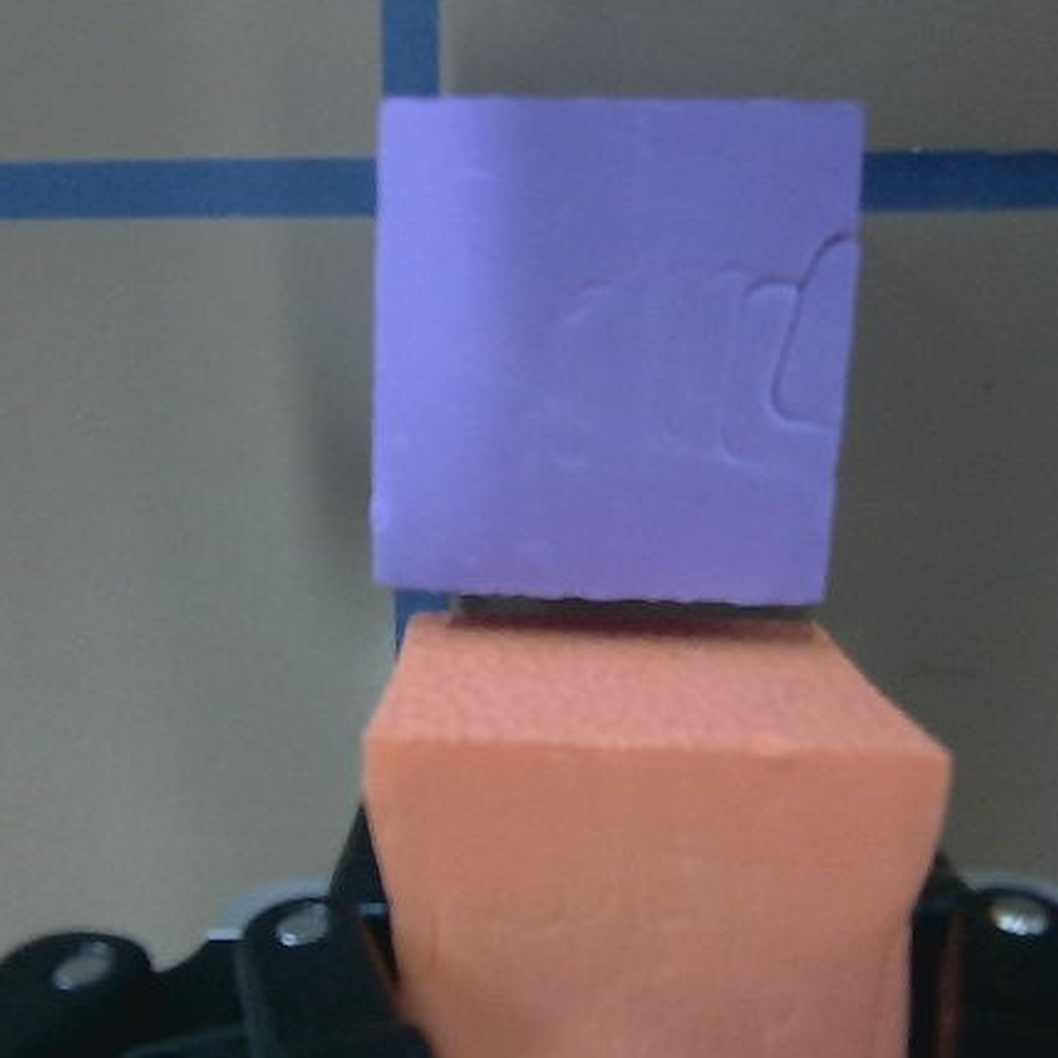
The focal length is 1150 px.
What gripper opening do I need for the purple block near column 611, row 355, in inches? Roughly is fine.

2 in

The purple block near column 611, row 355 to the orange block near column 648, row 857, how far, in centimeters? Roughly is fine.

6 cm

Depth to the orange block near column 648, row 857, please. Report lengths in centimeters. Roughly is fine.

12 cm

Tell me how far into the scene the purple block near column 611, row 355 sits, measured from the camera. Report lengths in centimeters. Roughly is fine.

14 cm

